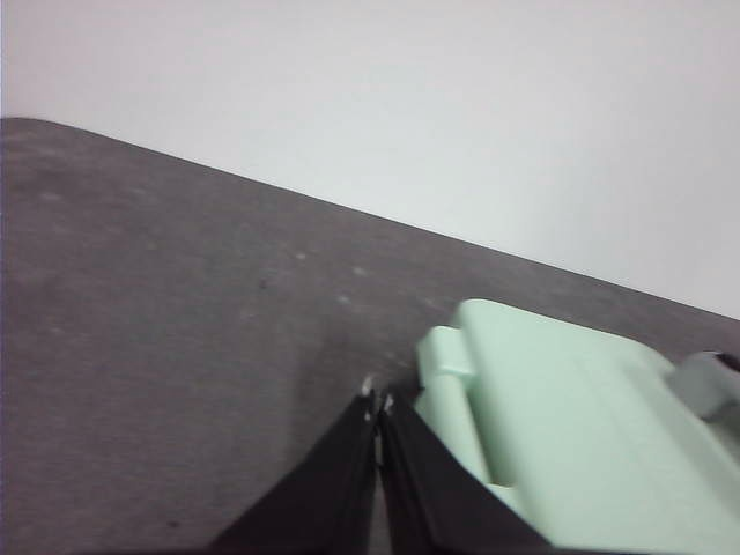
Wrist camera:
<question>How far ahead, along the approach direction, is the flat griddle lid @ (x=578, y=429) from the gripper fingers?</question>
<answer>about 0.117 metres</answer>
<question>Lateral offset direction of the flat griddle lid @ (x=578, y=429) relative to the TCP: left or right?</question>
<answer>right</answer>
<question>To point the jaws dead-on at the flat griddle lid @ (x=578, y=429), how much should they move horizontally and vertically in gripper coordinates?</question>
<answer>0.100 metres right / 0.094 metres down</answer>
